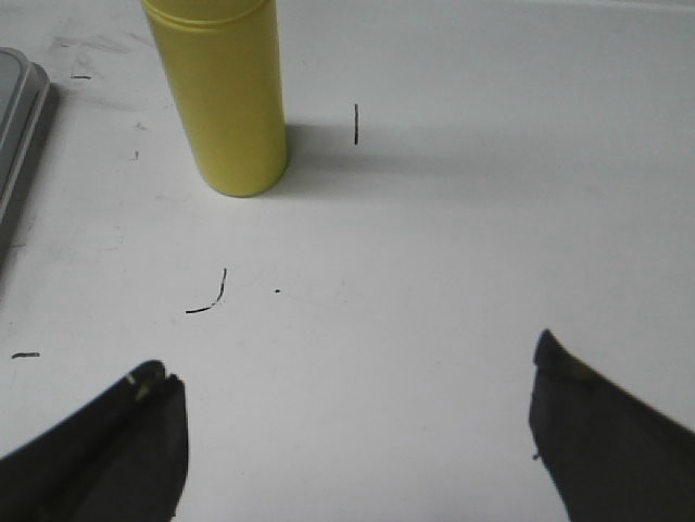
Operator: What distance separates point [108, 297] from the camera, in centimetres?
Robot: Approximately 32.8 centimetres
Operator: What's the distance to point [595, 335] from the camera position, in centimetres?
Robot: Approximately 33.4 centimetres
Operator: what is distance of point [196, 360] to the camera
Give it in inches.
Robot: Approximately 12.4 inches
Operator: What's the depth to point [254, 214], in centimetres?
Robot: Approximately 36.1 centimetres
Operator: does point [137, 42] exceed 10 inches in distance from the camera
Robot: Yep
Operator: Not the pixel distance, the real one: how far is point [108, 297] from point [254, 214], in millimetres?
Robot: Approximately 104 millimetres
